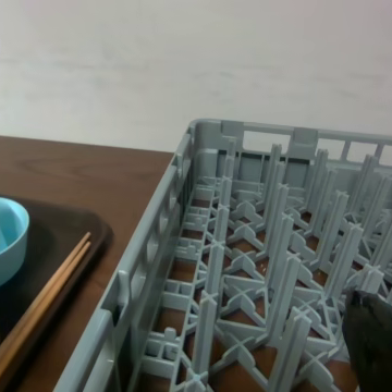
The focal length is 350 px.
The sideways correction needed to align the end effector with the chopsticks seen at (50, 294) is 9.7 cm left.
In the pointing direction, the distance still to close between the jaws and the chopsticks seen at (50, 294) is 16.9 cm.
